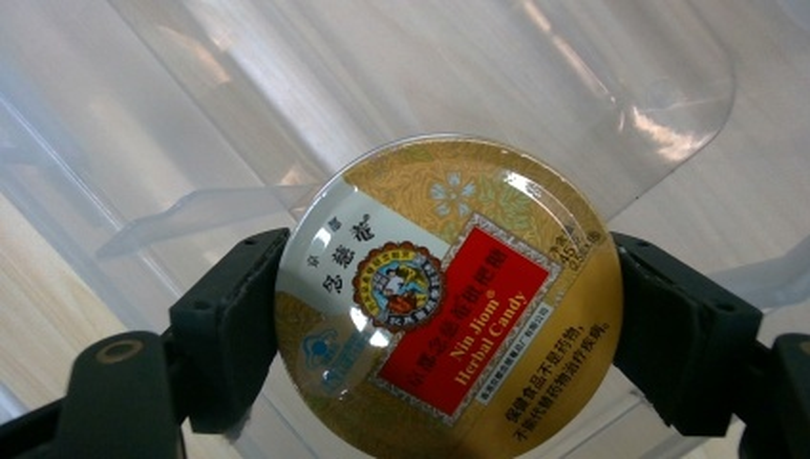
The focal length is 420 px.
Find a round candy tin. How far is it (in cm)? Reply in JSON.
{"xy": [447, 285], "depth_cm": 7.0}
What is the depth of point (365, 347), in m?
0.07
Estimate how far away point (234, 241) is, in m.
0.18
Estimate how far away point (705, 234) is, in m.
0.17
